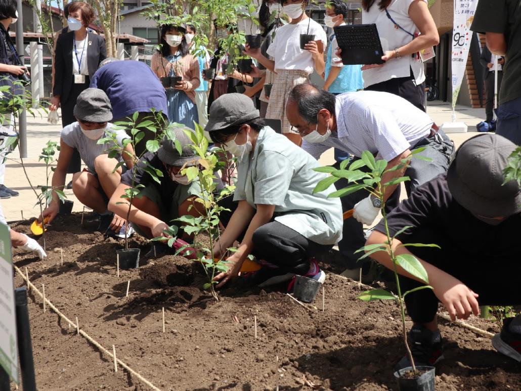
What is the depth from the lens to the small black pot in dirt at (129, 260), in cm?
366.8
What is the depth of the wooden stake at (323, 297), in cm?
297.5
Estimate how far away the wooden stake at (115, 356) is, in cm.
241.9
